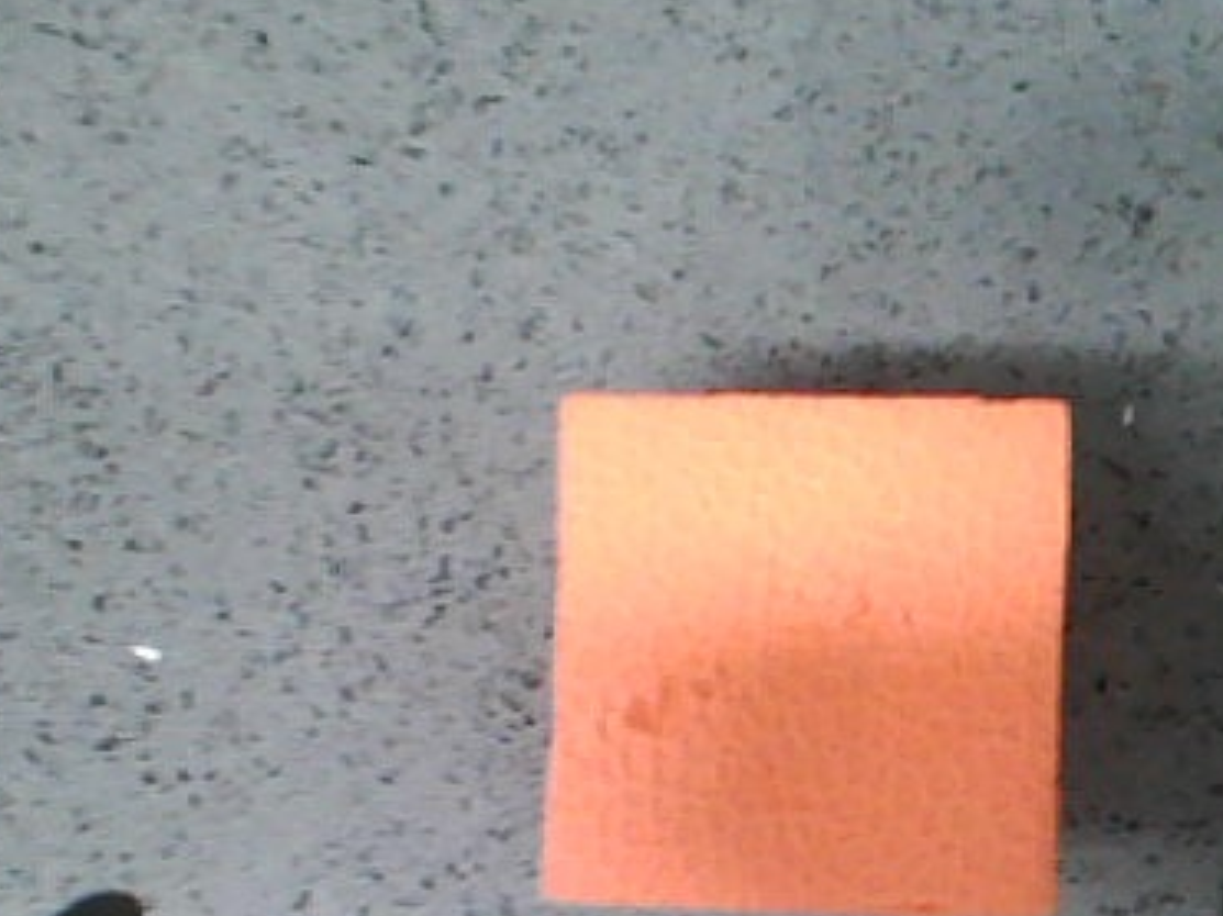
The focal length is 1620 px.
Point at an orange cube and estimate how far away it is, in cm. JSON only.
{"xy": [809, 584], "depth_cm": 18.8}
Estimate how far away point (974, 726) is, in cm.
18.5
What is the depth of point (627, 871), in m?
0.19
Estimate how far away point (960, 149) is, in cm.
25.5
